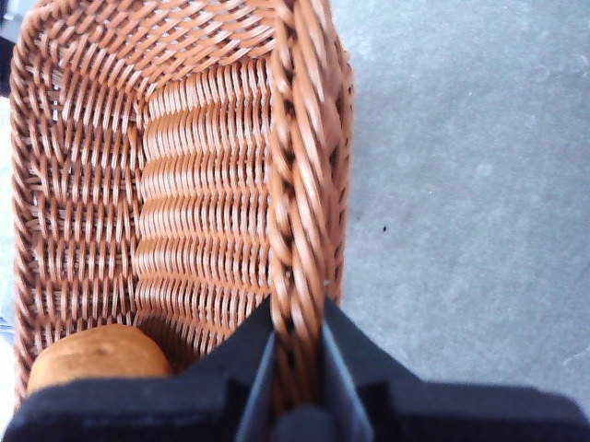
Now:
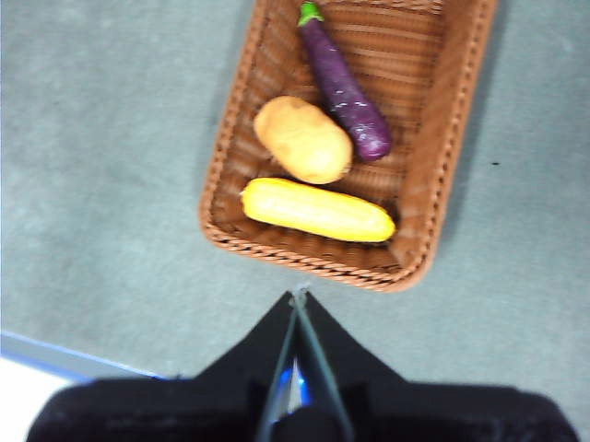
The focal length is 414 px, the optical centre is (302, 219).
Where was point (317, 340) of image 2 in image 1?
on the gripper
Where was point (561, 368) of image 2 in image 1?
out of view
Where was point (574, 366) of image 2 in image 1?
out of view
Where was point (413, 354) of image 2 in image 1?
out of view
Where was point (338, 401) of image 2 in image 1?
on the gripper
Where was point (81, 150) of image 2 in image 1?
hidden
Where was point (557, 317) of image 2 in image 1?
out of view
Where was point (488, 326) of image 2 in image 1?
out of view
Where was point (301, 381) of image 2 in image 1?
moved
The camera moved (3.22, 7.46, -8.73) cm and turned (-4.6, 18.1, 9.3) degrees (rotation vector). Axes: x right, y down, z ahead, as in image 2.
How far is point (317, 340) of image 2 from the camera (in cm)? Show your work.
Match in image 1: it moves with the camera, so can't triangulate
Depth by eye ≈ 9.6 cm
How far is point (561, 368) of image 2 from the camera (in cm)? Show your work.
Match in image 1: out of view, so can't triangulate
Depth by eye ≈ 34.2 cm
